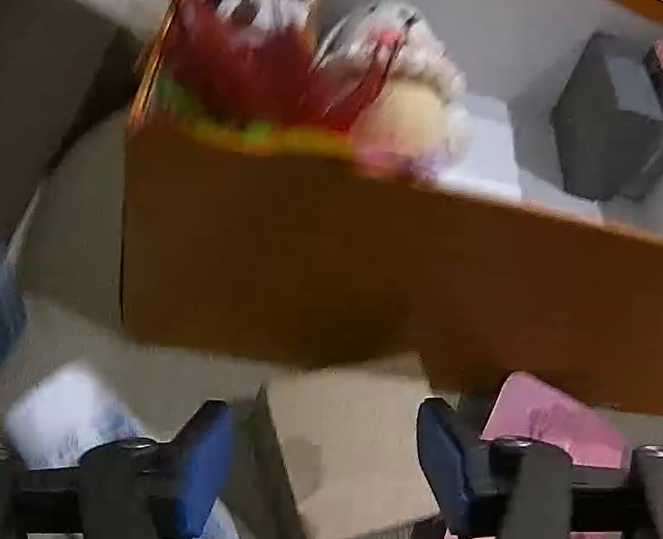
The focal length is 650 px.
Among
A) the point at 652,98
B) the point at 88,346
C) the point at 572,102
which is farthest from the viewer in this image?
the point at 572,102

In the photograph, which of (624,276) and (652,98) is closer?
(624,276)

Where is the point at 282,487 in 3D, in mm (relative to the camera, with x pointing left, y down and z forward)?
(16, 72, 207)

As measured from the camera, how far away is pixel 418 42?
10.97 inches

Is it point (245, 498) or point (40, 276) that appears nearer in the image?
point (245, 498)

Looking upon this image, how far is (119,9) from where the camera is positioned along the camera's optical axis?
385 millimetres

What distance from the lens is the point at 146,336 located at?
0.249 m

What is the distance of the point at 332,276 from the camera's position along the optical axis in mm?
210

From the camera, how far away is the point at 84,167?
1.000ft

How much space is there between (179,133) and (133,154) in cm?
1.6

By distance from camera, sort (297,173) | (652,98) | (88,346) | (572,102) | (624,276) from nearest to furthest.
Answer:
(297,173), (624,276), (88,346), (652,98), (572,102)

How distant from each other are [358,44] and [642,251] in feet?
0.511

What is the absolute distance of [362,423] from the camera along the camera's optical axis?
0.213m

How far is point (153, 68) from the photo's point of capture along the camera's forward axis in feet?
0.569

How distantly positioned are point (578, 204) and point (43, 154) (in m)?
0.300

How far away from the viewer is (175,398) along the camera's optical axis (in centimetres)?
24.6

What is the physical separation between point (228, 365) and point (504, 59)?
254mm

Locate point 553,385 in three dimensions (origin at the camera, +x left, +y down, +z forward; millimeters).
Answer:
(-99, 52, 273)

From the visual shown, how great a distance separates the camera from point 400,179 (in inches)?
6.83

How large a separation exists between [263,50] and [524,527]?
0.737 feet

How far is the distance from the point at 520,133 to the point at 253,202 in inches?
10.38

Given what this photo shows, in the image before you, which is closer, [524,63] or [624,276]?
[624,276]

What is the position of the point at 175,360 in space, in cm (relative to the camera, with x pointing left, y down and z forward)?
(6.3, 3.7, 25.5)
